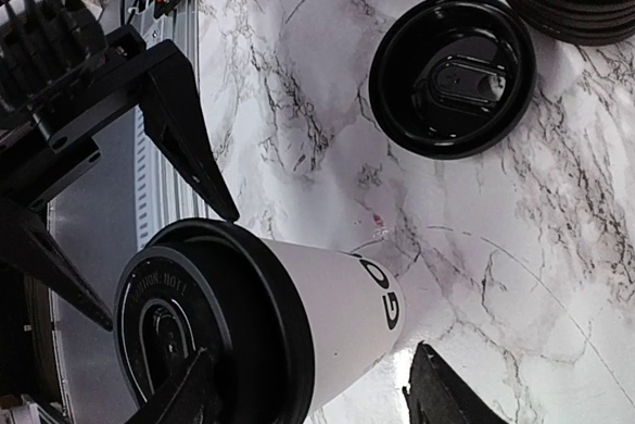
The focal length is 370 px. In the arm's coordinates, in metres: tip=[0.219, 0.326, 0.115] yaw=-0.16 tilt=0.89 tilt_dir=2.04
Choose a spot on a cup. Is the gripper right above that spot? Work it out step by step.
Cup: at (293, 321)
Going straight down, the gripper lands at: (312, 369)
Error right in the picture ≈ -0.005 m
Error up in the picture ≈ 0.013 m
Picture right, in the arm's axes = (cos(yaw), sin(yaw)) = (cos(-0.16), sin(-0.16)) = (0.987, -0.159)
Picture up, in the arm's axes = (-sin(yaw), cos(yaw)) = (0.159, 0.987)
Move = error right · picture right + error up · picture up = -0.005 · (0.987, -0.159) + 0.013 · (0.159, 0.987) = (-0.003, 0.014) m
Goal = tip + move = (0.219, 0.326) + (-0.003, 0.014) = (0.216, 0.340) m
Distance to move = √((-0.003)² + 0.014²) = 0.014 m
Lined up (within 0.02 m)? 0.014 < 0.02, so yes
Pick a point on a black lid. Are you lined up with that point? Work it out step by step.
Black lid: at (453, 73)
Going straight down, the gripper lands at: (312, 369)
Error right in the picture ≈ 0.026 m
Error up in the picture ≈ 0.124 m
Picture right, in the arm's axes = (cos(yaw), sin(yaw)) = (cos(-0.16), sin(-0.16)) = (0.987, -0.159)
Picture up, in the arm's axes = (-sin(yaw), cos(yaw)) = (0.159, 0.987)
Move = error right · picture right + error up · picture up = 0.026 · (0.987, -0.159) + 0.124 · (0.159, 0.987) = (0.045, 0.118) m
Goal = tip + move = (0.219, 0.326) + (0.045, 0.118) = (0.264, 0.444) m
Distance to move = √(0.045² + 0.118²) = 0.126 m
Lined up (within 0.02 m)? 0.126 ≥ 0.02, so no
